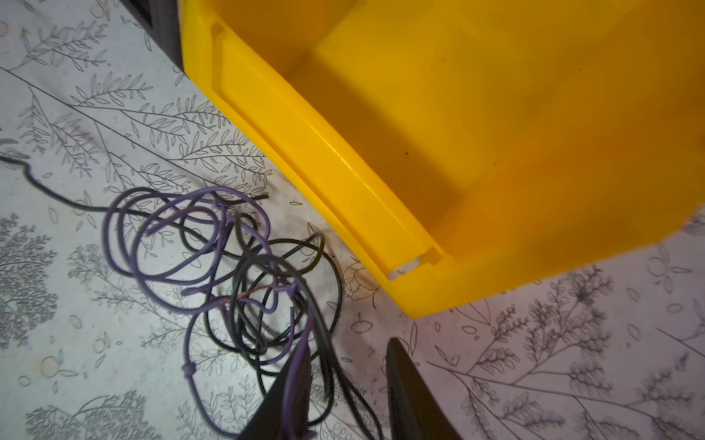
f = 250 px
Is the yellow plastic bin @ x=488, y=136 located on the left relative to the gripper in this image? No
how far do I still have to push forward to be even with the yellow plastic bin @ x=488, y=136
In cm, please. 5.9 centimeters
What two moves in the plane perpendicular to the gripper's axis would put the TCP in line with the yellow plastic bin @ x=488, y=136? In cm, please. Right 6.6 centimeters, then up 6.7 centimeters
